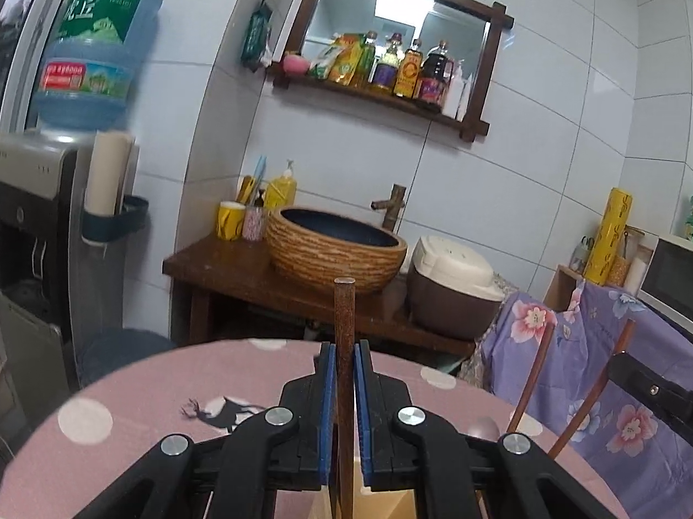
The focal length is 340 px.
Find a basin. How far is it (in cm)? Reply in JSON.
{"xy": [336, 247], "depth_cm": 75.0}
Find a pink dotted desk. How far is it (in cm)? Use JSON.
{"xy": [124, 424], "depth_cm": 29.1}
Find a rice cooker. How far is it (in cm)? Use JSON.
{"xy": [455, 286], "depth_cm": 70.7}
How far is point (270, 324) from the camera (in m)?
1.008
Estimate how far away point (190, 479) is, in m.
0.062
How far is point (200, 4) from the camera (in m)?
0.606
